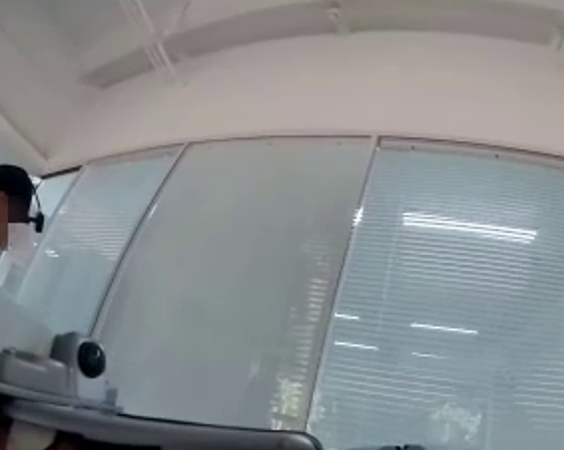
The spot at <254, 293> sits 110.9 cm from the camera.
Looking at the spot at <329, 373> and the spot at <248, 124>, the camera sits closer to the spot at <329, 373>.
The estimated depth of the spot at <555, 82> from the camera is 127.0 cm.
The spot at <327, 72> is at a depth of 189.3 cm.
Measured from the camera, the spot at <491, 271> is 82.3 cm away.
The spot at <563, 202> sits 86.6 cm from the camera.
